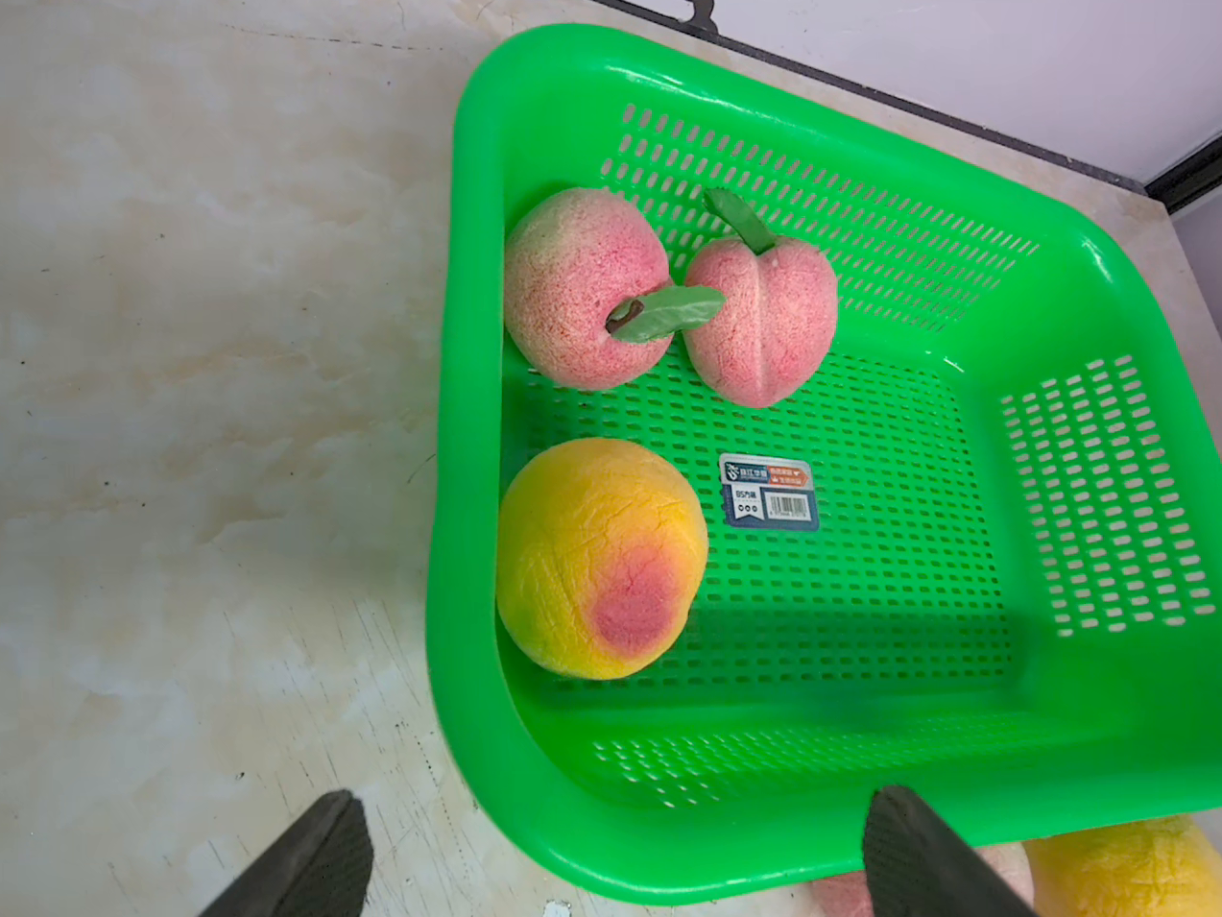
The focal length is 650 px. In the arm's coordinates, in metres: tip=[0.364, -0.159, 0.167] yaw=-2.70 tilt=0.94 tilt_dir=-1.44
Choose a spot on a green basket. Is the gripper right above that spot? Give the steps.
Green basket: at (1008, 644)
Going straight down, the gripper lands at: (506, 808)
Offset right in the picture ≈ 0.301 m
Offset up in the picture ≈ 0.064 m
Picture right, in the arm's axes = (cos(yaw), sin(yaw)) = (cos(-2.70), sin(-2.70)) = (-0.904, -0.427)
Picture up, in the arm's axes = (-sin(yaw), cos(yaw)) = (0.427, -0.904)
Move = offset right × picture right + offset up × picture up = 0.301 × (-0.904, -0.427) + 0.064 × (0.427, -0.904) = (-0.245, -0.186) m
Target = tip + move = (0.364, -0.159) + (-0.245, -0.186) = (0.119, -0.345) m
Length of the move = √((-0.245)² + (-0.186)²) = 0.308 m
Lined up (within 0.02 m)? 0.308 ≥ 0.02, so no
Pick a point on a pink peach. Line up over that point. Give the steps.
Pink peach: at (586, 253)
Going straight down, the gripper lands at: (506, 808)
Offset right in the picture ≈ 0.022 m
Offset up in the picture ≈ 0.164 m
Picture right, in the arm's axes = (cos(yaw), sin(yaw)) = (cos(-2.70), sin(-2.70)) = (-0.904, -0.427)
Picture up, in the arm's axes = (-sin(yaw), cos(yaw)) = (0.427, -0.904)
Move = offset right × picture right + offset up × picture up = 0.022 × (-0.904, -0.427) + 0.164 × (0.427, -0.904) = (0.050, -0.158) m
Target = tip + move = (0.364, -0.159) + (0.050, -0.158) = (0.414, -0.317) m
Length of the move = √(0.050² + (-0.158)²) = 0.166 m
Lined up to begin with (within 0.02 m)? 0.166 ≥ 0.02, so no
